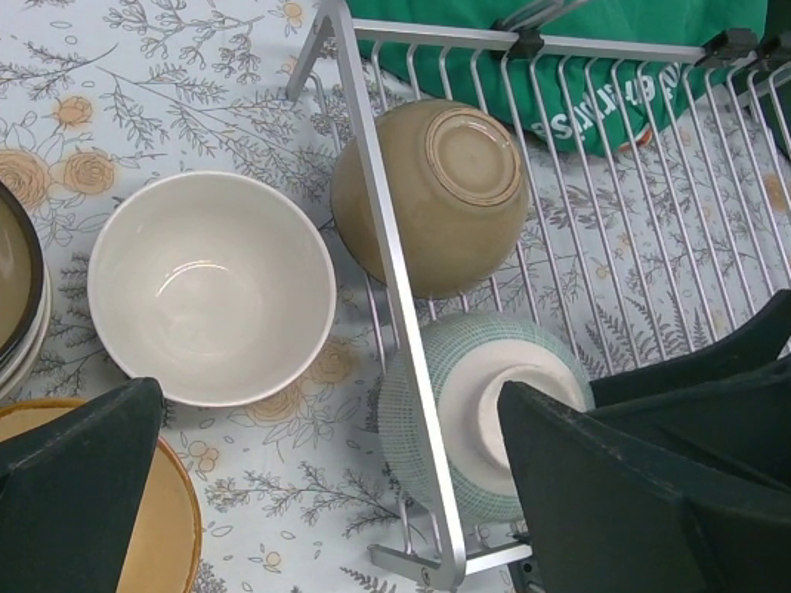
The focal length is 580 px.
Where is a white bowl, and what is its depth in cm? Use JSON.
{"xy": [210, 286], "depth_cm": 32.4}
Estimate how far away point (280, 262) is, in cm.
31.2
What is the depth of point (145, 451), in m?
0.139
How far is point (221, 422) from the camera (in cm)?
32.0
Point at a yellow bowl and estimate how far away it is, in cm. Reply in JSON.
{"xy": [154, 540], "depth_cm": 24.0}
